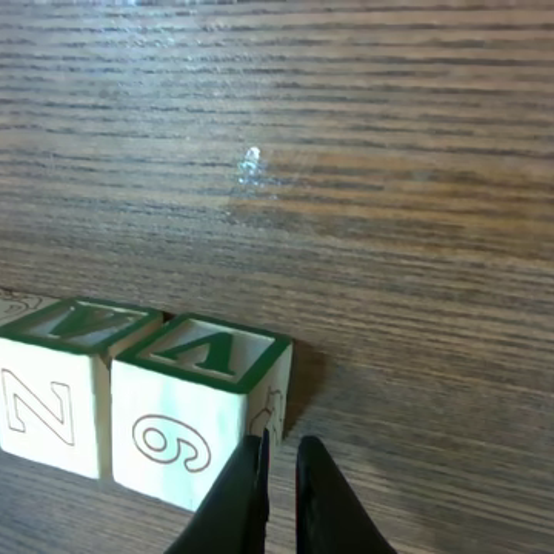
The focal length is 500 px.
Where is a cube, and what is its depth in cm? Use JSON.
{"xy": [202, 377], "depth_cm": 9.5}
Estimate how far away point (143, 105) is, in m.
0.114
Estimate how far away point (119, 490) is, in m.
0.148
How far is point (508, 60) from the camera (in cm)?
8.9
